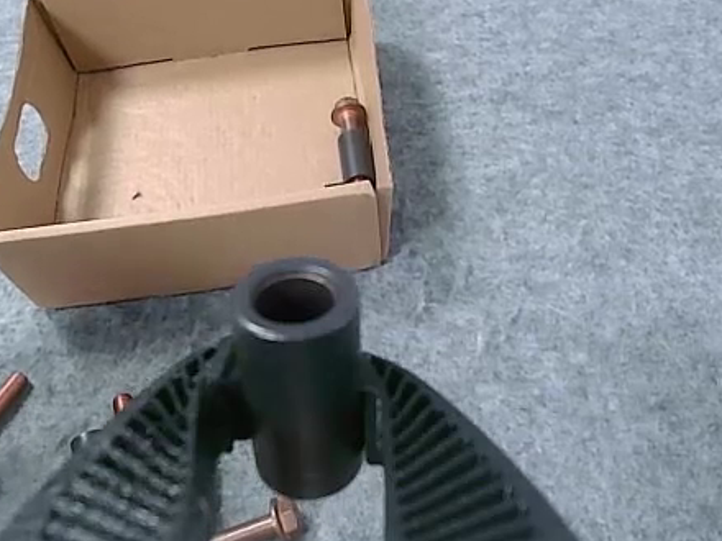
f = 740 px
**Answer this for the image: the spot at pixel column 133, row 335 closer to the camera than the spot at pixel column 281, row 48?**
yes

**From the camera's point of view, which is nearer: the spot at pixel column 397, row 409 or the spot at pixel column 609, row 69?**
the spot at pixel column 397, row 409

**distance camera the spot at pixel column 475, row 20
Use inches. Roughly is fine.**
roughly 19 in

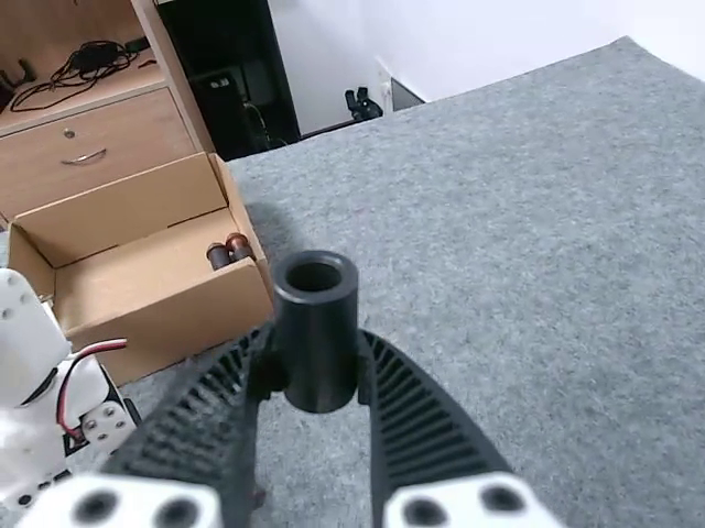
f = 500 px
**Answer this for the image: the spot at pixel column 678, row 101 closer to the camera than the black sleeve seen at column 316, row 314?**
no

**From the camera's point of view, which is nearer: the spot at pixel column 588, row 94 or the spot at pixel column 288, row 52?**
the spot at pixel column 588, row 94

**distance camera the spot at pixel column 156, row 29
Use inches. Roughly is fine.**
roughly 46 in

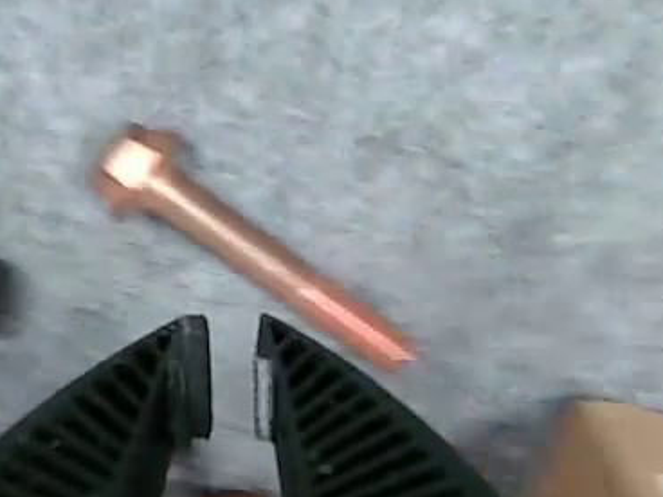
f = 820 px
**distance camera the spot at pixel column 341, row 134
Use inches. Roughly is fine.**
roughly 6 in

